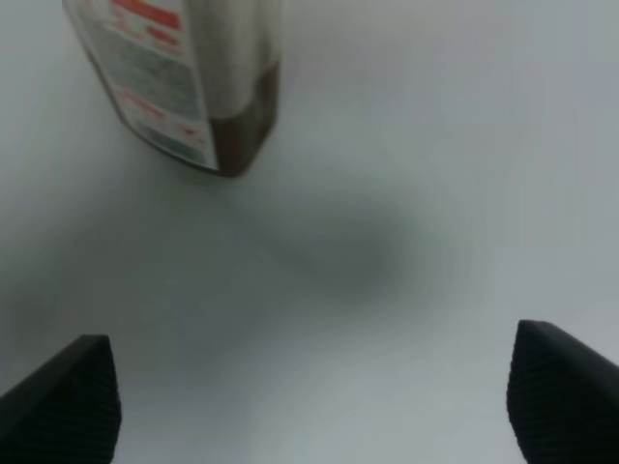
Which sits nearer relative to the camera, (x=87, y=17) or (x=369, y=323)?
(x=87, y=17)

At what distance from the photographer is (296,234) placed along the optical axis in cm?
24.1

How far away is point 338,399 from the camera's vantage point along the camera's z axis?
22.2 centimetres

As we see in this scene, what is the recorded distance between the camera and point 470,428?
223 millimetres

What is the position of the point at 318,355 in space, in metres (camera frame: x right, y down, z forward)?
(0.004, 0.047, 0.227)

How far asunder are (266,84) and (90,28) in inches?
2.43

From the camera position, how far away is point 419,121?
25.9 centimetres

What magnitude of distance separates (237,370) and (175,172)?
0.283 ft

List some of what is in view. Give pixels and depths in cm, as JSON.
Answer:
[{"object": "bottle", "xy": [183, 88], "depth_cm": 18.0}]

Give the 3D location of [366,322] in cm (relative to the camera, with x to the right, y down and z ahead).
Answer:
(2.3, 3.4, 23.2)

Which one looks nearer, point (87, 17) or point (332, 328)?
point (87, 17)

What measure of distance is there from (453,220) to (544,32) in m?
0.11

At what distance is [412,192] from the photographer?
0.818ft

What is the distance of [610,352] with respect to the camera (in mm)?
235

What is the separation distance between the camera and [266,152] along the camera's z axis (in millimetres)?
251

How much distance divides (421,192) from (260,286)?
8.0 cm

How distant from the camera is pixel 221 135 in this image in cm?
20.8
